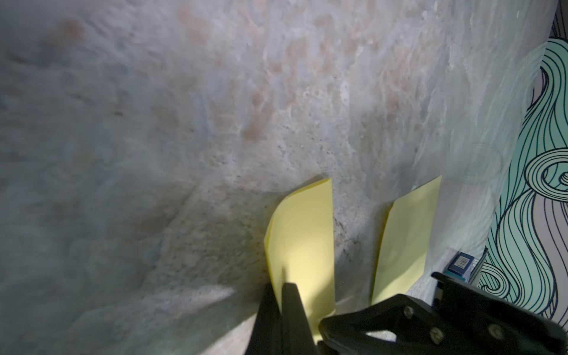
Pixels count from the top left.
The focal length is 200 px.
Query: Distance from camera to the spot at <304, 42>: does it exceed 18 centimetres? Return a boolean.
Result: false
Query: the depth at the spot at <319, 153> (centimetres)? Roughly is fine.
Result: 10 centimetres.
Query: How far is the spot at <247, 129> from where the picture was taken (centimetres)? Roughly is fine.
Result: It's roughly 7 centimetres from the lens.
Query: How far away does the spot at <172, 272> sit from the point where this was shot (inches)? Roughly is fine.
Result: Around 3 inches.
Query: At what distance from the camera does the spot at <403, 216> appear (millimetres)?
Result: About 174 millimetres from the camera.
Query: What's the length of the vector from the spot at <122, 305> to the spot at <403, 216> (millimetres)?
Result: Roughly 193 millimetres in a straight line.
